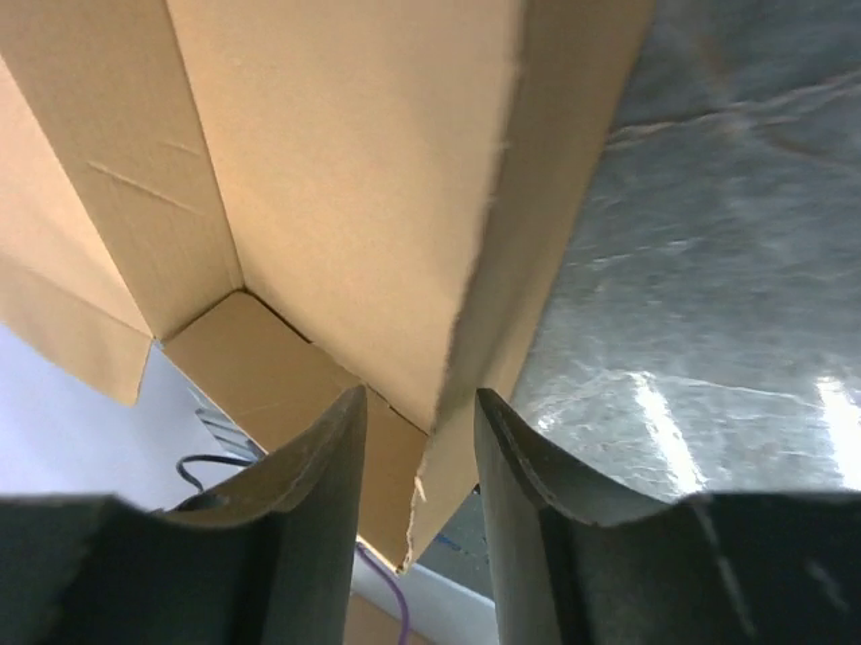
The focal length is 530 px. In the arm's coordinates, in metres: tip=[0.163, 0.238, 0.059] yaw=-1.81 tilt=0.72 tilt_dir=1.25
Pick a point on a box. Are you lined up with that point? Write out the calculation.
Box: at (318, 195)
Spot straight below the gripper: (511, 312)
Gap right in the image: about -0.089 m
Gap up in the image: about 0.009 m
Image right, in the arm's axes = (cos(yaw), sin(yaw)) = (cos(-1.81), sin(-1.81)) = (-0.237, -0.972)
Image up, in the arm's axes = (-sin(yaw), cos(yaw)) = (0.972, -0.237)
Move = gap right * image right + gap up * image up = -0.089 * (-0.237, -0.972) + 0.009 * (0.972, -0.237) = (0.030, 0.084) m
New position = tip + move = (0.163, 0.238) + (0.030, 0.084) = (0.193, 0.322) m
Distance to move = sqrt(0.030^2 + 0.084^2) = 0.089 m
Lined up (within 0.02 m)? 0.089 >= 0.02, so no
